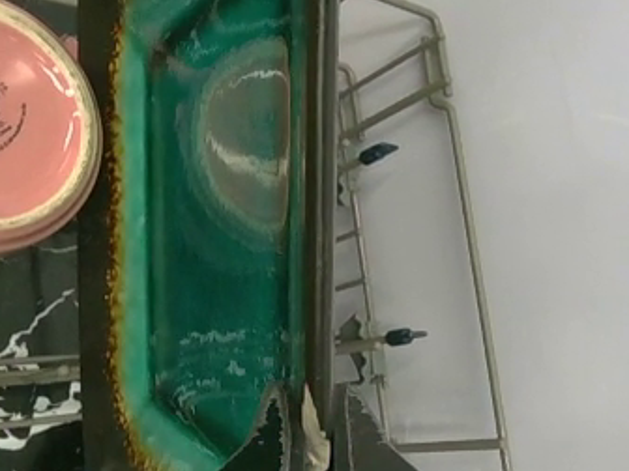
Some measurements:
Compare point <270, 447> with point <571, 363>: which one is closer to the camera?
Between point <270, 447> and point <571, 363>, the one more in the foreground is point <270, 447>.
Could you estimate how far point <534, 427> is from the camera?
The distance from the camera to point <534, 427> is 13.9 inches.
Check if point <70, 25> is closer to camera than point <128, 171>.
No.
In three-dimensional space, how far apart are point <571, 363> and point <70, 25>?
Taking depth into account, point <571, 363> and point <70, 25> are 13.3 inches apart.
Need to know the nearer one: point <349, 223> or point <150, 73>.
Comparing how far point <349, 223> and point <150, 73> are from the camera, the nearer is point <150, 73>.
